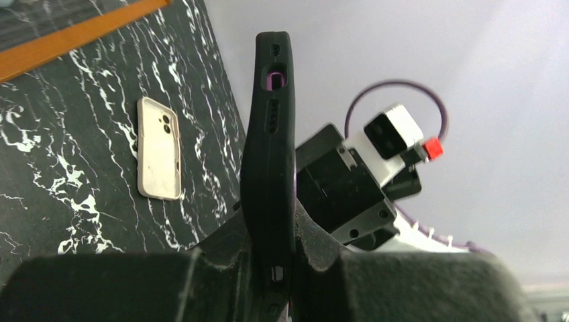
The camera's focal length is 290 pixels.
The beige case seen at (x=159, y=149) nearer to the lens than the black phone case seen at (x=270, y=135)? Return a boolean.
False
What's the range from the camera to the point at (x=176, y=235)? Reply in plain English.
43.3 cm.
the depth at the point at (x=51, y=234)? Reply in plain English.
The camera is 27.3 cm from the point at (x=51, y=234).
Depth-wise, which is further back, the point at (x=306, y=165) or the point at (x=178, y=74)? Reply in plain English.
The point at (x=178, y=74), I'd say.
For this photo, is the point at (x=529, y=169) or the point at (x=47, y=139) closer to the camera? Reply in plain English.
the point at (x=47, y=139)
camera to the point at (x=457, y=206) distance pls
Reply in plain English.
71.5 cm, roughly.
What is the direct line distance between the point at (x=529, y=169) and the point at (x=178, y=74)? Reply in plain English.
About 79.0 cm apart.
